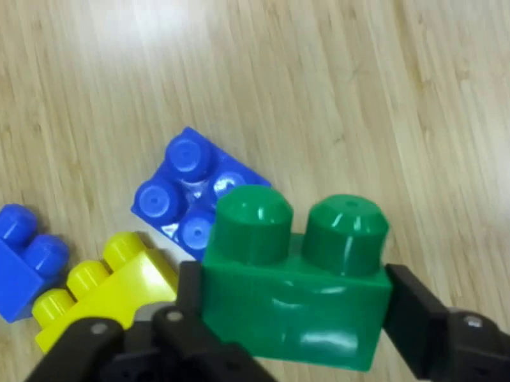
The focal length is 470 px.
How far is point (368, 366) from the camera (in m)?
0.159
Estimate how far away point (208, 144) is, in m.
0.265
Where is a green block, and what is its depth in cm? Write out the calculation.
Location: (296, 287)
Edge pixels: (203, 261), (391, 288)
Size in pixels = sqrt((391 - 203)**2 + (288 - 261)**2) = 190 px
Real size ~ 6.0 cm
Depth = focal length * real size / size in pixels = 470 * 6.0 / 190 = 14.8 cm
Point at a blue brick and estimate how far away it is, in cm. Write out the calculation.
Location: (200, 173)
Edge pixels: (167, 236), (227, 153)
Size in pixels = sqrt((227 - 167)**2 + (236 - 153)**2) = 102 px
Real size ~ 6.0 cm
Depth = focal length * real size / size in pixels = 470 * 6.0 / 102 = 27.6 cm
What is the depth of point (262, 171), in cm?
30.9
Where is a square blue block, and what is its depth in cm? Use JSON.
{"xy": [9, 265], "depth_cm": 30.7}
